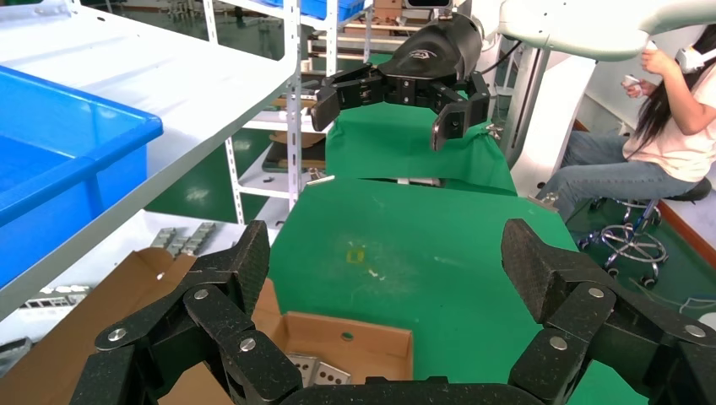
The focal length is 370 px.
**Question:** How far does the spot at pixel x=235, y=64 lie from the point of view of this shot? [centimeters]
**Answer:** Roughly 68.1 cm from the viewpoint.

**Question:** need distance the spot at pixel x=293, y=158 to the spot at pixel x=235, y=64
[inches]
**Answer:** About 9.2 in.

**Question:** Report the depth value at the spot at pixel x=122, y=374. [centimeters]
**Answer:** It's roughly 7.9 cm from the lens.

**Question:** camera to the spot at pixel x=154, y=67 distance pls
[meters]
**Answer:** 0.608 m, roughly.

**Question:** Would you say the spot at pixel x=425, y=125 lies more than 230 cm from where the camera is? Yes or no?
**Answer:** No

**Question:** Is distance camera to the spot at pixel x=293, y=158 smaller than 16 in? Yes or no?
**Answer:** No

